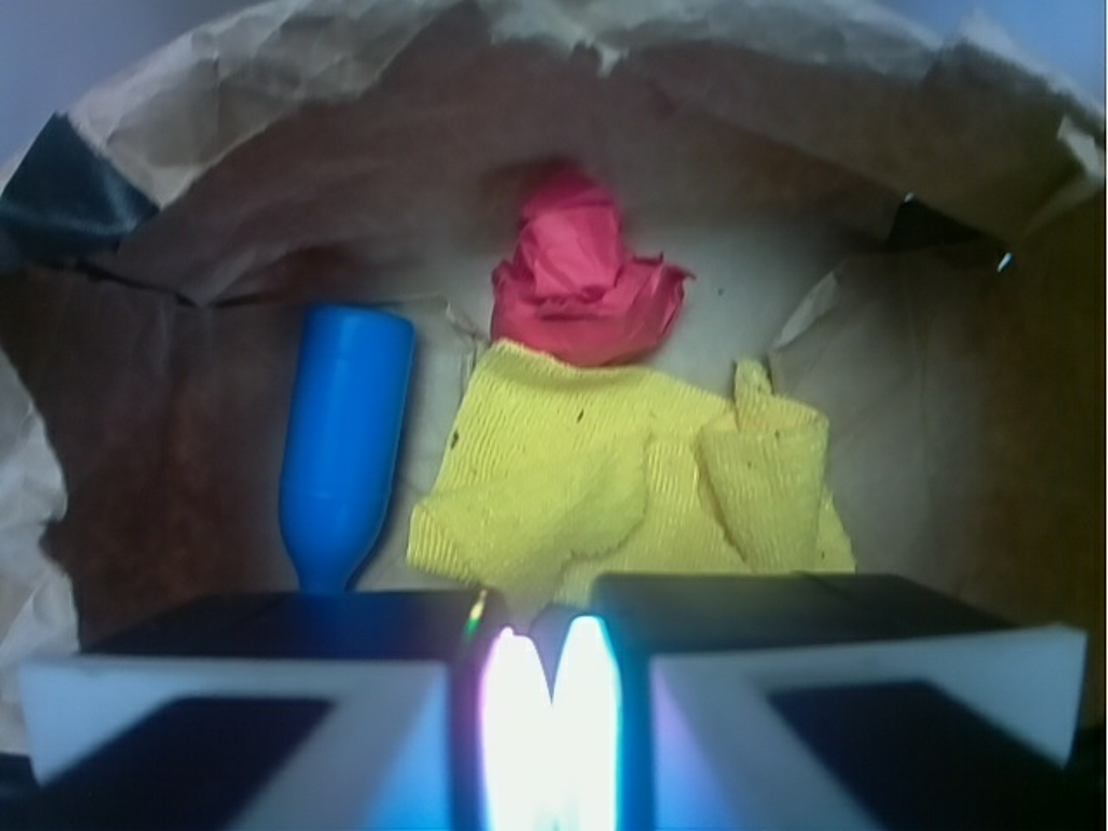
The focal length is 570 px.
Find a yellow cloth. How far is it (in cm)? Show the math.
Position in the image: (579, 475)
Opposite edges: (430, 494), (827, 432)
Span in pixels = √((827 − 430)² + (494 − 432)²) = 402 px
True span ≈ 12.5 cm
Depth = focal length × true span / span in pixels = 570 × 12.5 / 402 = 17.7 cm
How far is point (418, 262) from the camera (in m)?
0.20
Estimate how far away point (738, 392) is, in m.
0.19
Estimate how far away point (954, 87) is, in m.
0.09
